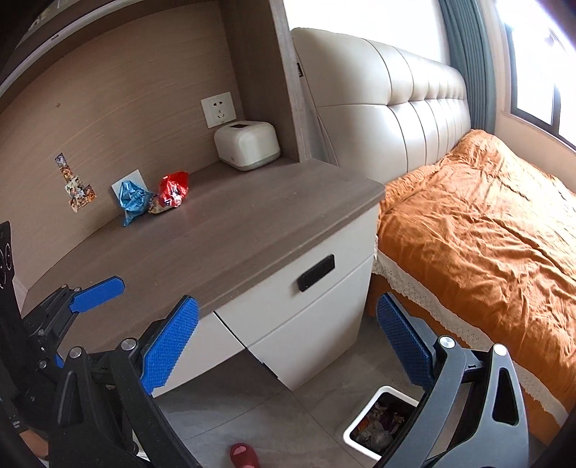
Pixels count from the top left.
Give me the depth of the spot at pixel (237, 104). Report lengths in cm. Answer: 51.9 cm
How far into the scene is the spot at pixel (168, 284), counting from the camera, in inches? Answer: 9.9 in
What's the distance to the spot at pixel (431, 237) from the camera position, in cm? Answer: 56.6 cm
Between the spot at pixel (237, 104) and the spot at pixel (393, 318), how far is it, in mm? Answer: 618 mm
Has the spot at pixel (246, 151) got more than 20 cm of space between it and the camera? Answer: yes
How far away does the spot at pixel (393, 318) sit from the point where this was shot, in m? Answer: 0.086 m
